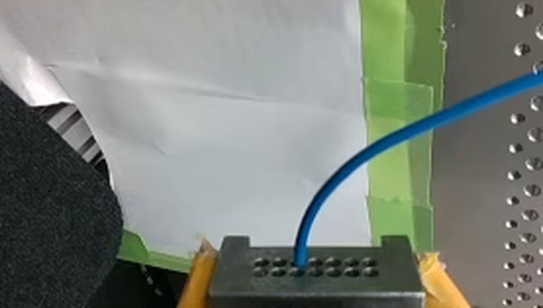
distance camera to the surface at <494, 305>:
0.41 m.
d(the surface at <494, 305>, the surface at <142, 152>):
0.30 m.
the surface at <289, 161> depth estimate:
0.40 m.
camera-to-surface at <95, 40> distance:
0.43 m.
